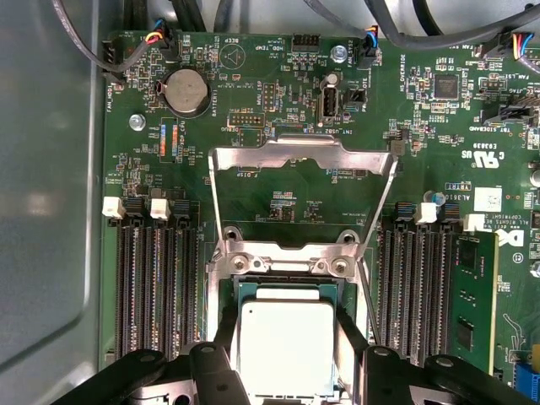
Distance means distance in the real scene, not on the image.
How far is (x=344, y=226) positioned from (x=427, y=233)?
3.8cm

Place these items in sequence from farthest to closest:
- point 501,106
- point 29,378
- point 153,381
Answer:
point 501,106
point 29,378
point 153,381

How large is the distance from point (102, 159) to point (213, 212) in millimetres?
59

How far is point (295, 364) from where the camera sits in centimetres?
15.3

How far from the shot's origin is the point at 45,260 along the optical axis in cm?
12.6

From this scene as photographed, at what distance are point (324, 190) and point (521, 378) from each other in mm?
131

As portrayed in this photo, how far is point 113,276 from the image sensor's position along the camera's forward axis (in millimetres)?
160

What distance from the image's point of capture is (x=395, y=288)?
0.519ft

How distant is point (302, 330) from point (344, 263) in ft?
0.12

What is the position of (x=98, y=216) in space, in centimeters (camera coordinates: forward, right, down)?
(15.9, -8.1, 0.4)

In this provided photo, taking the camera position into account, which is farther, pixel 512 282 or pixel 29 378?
pixel 512 282

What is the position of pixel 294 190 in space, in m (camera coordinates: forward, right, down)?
(0.161, 0.013, -0.009)

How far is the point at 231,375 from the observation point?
8.9 centimetres

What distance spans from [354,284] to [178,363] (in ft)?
0.29

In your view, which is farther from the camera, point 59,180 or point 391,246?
point 391,246

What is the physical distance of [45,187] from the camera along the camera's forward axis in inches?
4.89

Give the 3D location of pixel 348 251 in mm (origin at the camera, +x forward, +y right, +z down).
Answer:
(157, 37, 20)

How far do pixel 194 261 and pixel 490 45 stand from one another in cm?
17.2

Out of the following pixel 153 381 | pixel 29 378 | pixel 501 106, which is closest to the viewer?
pixel 153 381

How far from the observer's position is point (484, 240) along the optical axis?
0.442ft

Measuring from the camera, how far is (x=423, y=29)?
0.545 ft

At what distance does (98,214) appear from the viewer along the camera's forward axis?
15.9 cm

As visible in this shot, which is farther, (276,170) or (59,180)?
(276,170)
